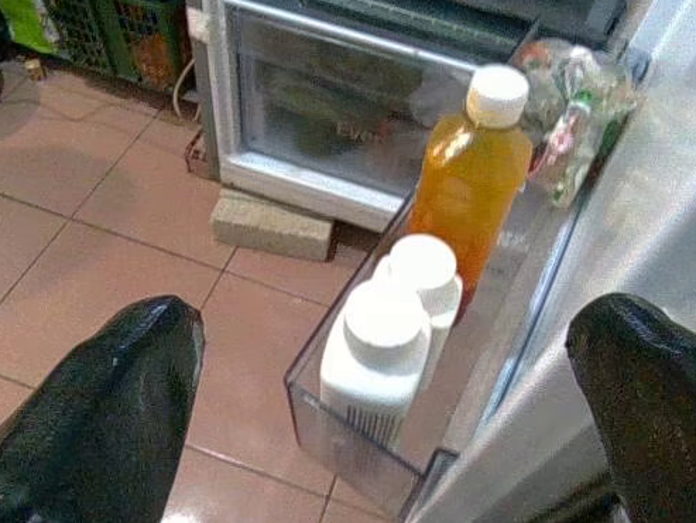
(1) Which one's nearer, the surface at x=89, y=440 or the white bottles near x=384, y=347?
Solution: surface at x=89, y=440
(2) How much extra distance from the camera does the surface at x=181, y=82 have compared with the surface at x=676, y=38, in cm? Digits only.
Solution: 59.6
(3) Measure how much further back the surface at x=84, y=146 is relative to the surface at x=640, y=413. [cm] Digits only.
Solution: 98.2
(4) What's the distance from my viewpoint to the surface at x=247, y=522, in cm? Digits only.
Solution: 73.3
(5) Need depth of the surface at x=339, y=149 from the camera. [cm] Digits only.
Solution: 85.8
